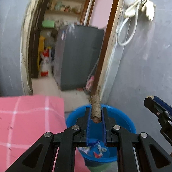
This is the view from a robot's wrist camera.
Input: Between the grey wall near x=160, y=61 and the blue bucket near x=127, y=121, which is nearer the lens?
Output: The blue bucket
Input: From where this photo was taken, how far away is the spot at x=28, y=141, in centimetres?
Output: 13.3 cm
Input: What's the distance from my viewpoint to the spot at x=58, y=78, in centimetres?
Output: 116.5 cm
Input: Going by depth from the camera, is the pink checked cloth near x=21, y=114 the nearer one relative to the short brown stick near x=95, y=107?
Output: No
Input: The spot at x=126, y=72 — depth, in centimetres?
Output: 74.0 cm
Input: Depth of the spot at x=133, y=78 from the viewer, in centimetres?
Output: 68.0 cm
